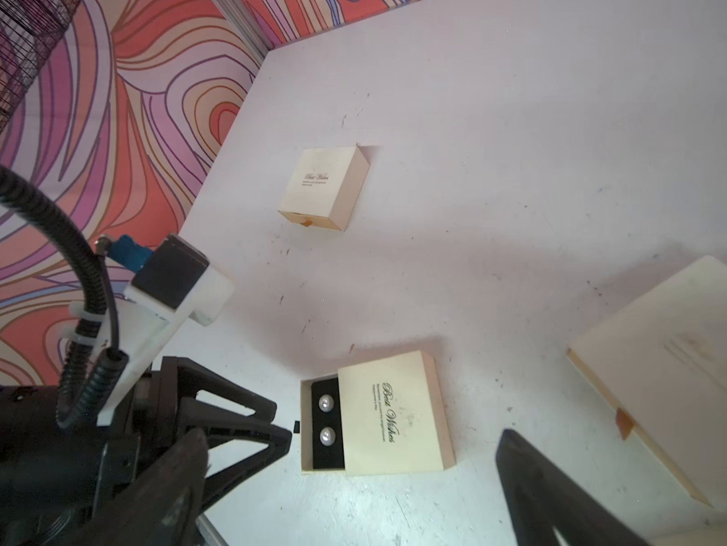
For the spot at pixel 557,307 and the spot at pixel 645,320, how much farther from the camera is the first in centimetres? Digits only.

5.5

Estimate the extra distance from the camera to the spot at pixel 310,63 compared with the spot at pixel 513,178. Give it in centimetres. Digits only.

26.9

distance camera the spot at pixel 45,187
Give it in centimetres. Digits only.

45.8

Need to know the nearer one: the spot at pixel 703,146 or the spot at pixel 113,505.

spot at pixel 113,505

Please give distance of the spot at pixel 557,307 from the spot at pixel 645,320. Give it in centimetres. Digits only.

5.8

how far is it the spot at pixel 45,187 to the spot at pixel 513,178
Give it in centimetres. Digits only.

66.7

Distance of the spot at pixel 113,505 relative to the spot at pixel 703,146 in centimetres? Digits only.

38.3

